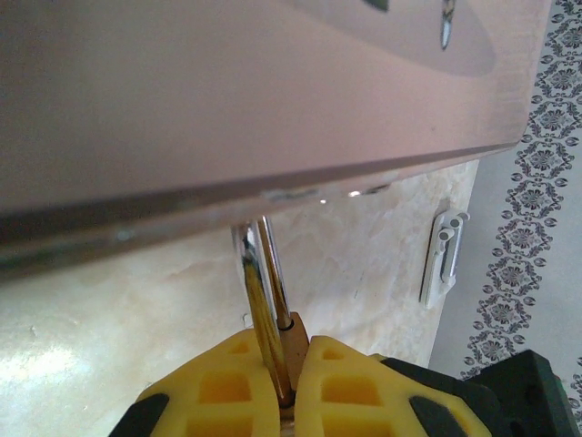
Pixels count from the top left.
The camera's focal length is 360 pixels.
Which of these two is further from the camera: the spot at (343, 362), the spot at (86, 415)?
Answer:
spot at (86, 415)
Would you say the spot at (551, 417) or the spot at (507, 178) is farther from the camera?
Answer:
spot at (507, 178)
What depth would a depth sensor at the camera report for the spot at (279, 391) in centimeters?
Answer:
6.9
what is distance of the spot at (329, 238) to the camera
(in centimeters)
Answer:
21.3
Given 20 centimeters, is the spot at (85, 391) nearer the camera than that?
Answer:
Yes
